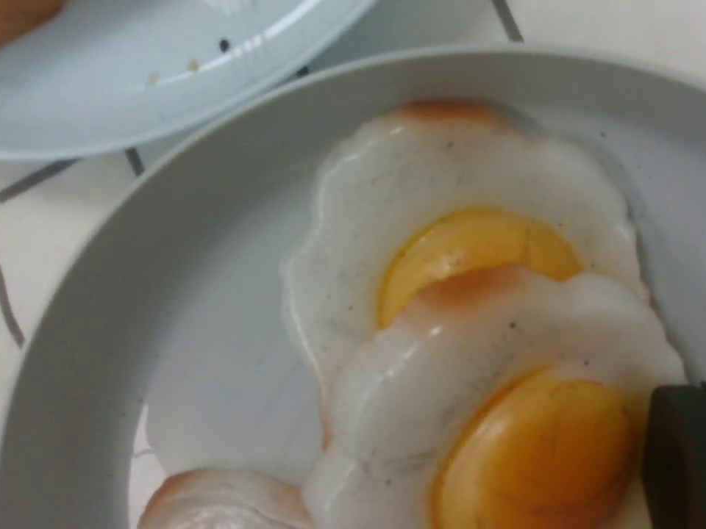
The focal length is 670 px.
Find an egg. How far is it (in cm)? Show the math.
Position in the image: (453, 195)
Endpoints: (283, 285), (606, 176)
Span in pixels = sqrt((606 - 283)^2 + (285 - 176)^2) = 341 px
Real span ≈ 6.5 cm
Depth = focal length * real span / span in pixels = 670 * 6.5 / 341 = 12.8 cm
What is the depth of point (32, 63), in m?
0.140
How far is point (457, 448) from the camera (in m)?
0.103
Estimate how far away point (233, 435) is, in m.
0.142
